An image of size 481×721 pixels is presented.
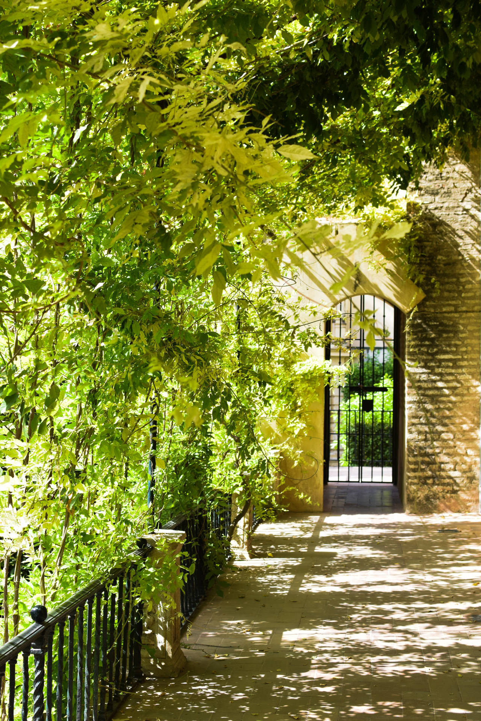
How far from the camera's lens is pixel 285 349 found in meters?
7.23

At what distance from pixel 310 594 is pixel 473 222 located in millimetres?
6235

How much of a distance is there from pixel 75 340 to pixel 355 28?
281 centimetres

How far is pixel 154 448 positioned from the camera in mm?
4461

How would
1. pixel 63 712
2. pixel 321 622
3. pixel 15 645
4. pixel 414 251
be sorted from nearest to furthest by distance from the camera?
pixel 15 645 < pixel 63 712 < pixel 321 622 < pixel 414 251

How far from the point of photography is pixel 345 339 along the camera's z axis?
8188mm

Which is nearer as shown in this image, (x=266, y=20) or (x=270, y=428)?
(x=266, y=20)

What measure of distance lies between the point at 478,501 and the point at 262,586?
4.70 meters

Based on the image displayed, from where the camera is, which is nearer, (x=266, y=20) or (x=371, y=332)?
(x=371, y=332)

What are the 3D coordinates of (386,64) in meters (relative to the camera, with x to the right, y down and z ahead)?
(1.22, -2.46, 5.63)

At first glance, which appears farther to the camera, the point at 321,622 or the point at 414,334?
the point at 414,334

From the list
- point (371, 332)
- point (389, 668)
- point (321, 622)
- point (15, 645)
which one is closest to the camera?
point (371, 332)

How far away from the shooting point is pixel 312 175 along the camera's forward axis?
289 inches

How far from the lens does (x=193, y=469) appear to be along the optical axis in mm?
5215

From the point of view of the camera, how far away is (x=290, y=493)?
33.1ft

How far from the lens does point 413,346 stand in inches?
389

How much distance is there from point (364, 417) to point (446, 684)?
11.7m

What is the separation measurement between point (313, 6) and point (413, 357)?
6717 mm

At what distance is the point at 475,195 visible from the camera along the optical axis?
9906 mm

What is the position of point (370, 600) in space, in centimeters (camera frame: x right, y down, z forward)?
(114, 210, 591)

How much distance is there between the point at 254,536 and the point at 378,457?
7476 mm

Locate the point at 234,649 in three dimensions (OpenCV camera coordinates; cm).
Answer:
(-4, 204, 480)

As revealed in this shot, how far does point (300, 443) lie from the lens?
947 centimetres
